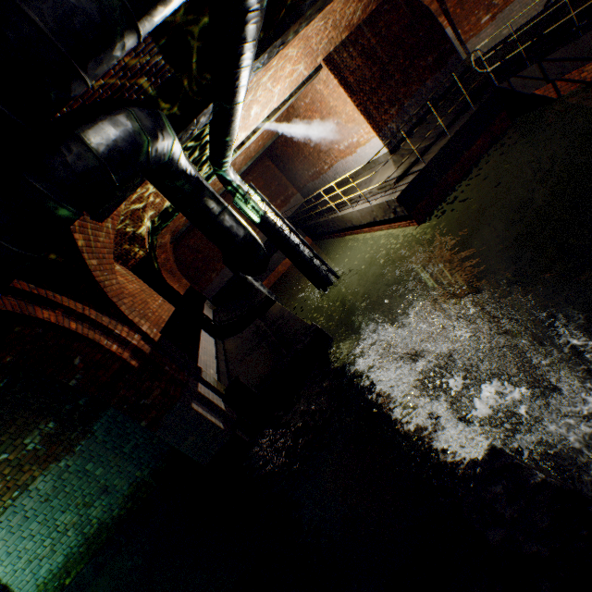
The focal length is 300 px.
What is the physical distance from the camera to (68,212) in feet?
8.05

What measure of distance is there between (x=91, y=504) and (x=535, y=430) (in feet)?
29.9

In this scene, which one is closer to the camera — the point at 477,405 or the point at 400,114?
the point at 477,405

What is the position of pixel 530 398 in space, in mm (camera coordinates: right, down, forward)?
(5842, 2547, 7375)

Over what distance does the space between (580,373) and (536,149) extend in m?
7.54

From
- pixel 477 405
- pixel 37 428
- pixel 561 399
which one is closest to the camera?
pixel 37 428

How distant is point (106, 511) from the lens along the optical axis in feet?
17.2

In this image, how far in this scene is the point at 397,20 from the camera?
10.6 metres

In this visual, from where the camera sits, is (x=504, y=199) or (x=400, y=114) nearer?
(x=504, y=199)

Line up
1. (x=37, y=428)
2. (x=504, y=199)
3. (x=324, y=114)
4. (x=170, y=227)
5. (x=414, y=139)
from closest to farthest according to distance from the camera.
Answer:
(x=37, y=428)
(x=504, y=199)
(x=414, y=139)
(x=324, y=114)
(x=170, y=227)

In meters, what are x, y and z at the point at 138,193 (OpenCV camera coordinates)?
(-3.69, -2.39, 6.92)

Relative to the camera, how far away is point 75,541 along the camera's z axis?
5.16 metres

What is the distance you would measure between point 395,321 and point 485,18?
11311 mm

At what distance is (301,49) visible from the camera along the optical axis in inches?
325

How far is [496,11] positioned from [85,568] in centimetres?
1816

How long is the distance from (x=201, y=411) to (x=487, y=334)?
8604 millimetres

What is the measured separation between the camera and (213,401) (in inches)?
201

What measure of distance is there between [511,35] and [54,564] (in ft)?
59.9

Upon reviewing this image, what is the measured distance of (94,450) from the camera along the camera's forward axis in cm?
505

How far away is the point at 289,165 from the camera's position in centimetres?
1797

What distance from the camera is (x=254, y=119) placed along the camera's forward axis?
30.6 ft

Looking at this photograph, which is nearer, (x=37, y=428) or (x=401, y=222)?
(x=37, y=428)

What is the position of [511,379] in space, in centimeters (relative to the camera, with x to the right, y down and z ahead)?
(579, 225, 794)
